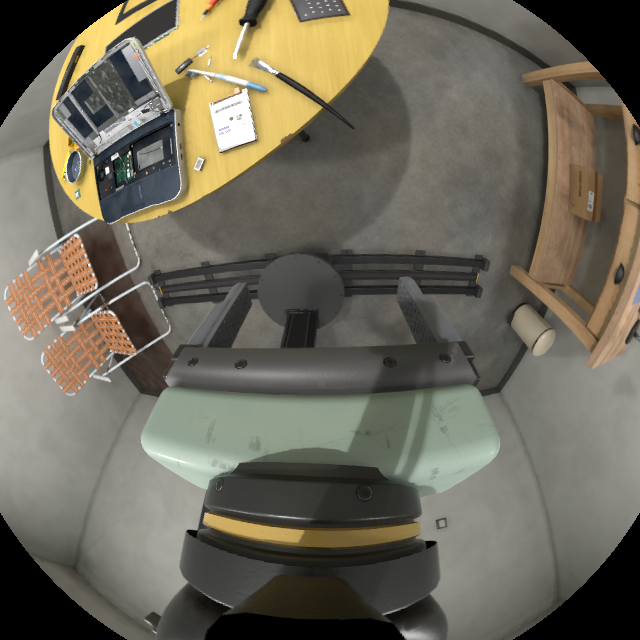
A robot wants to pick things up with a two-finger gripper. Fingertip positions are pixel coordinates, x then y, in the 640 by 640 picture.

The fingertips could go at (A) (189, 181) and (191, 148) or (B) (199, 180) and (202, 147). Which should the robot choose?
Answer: B

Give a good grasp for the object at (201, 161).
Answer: [[197, 179], [203, 148]]

